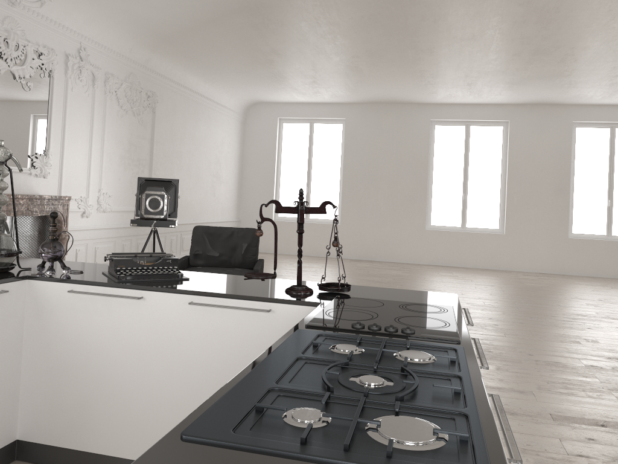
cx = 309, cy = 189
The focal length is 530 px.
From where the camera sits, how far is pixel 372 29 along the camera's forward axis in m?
7.62

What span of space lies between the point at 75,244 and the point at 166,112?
3279 millimetres

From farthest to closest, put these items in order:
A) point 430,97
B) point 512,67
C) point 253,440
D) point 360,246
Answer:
point 360,246 → point 430,97 → point 512,67 → point 253,440

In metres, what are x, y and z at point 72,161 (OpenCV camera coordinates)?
(-3.24, -0.39, 7.30)

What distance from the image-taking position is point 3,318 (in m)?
2.45

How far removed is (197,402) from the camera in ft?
7.73

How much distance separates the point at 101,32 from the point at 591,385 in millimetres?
7328

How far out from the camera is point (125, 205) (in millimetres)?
8619

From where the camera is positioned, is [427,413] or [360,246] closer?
[427,413]

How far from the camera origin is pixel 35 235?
651 cm

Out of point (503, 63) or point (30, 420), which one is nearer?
point (30, 420)

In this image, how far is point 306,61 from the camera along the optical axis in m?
9.52

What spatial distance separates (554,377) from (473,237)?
328 inches

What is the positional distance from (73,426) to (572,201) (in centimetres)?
1196

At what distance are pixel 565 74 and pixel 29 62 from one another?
8489 millimetres

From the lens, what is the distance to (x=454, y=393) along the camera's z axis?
1209mm

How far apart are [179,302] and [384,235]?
10.8m

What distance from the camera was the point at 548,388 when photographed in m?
4.01

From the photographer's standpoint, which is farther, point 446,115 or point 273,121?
point 273,121

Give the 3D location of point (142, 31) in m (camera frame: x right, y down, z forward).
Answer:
(-2.55, -2.42, 8.17)

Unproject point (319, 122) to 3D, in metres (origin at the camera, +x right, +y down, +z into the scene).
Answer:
(0.27, -1.69, 13.49)

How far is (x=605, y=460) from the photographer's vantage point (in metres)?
2.87

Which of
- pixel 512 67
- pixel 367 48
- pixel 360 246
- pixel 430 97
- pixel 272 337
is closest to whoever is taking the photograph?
pixel 272 337
